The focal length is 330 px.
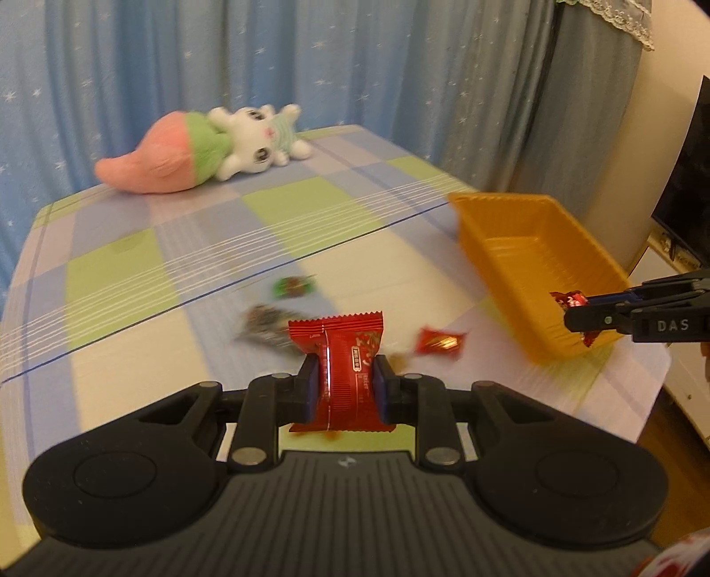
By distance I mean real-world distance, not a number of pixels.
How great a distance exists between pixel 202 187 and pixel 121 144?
299mm

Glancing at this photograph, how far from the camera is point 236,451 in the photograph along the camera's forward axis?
6.2 centimetres

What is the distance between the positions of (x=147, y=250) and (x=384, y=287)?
31.7 centimetres

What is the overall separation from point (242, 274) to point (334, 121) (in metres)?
0.600

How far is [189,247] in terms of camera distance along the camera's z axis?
402 mm

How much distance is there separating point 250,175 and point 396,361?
421mm

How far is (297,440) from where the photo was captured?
245 millimetres

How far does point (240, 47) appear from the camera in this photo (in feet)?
1.838

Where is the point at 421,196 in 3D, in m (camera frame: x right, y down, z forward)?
(0.126, -0.142, 0.536)

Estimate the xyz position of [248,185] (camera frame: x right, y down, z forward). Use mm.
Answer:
(-165, -161, 524)

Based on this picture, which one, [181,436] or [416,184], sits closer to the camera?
[181,436]

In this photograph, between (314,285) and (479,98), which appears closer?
(314,285)

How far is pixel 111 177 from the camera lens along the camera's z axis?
17.60 inches

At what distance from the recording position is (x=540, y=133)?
110.0cm

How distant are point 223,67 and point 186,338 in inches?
23.41

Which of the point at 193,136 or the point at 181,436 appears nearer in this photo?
the point at 181,436

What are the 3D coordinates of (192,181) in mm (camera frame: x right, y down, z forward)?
(-247, -161, 476)

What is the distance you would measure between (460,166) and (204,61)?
1.131 m

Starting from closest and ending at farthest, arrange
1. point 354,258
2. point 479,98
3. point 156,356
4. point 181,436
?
point 181,436 → point 156,356 → point 354,258 → point 479,98

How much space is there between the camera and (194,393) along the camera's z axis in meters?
0.086

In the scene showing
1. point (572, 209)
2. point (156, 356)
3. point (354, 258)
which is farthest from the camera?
point (572, 209)

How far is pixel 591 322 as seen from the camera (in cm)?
18.3

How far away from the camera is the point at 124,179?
1.470ft
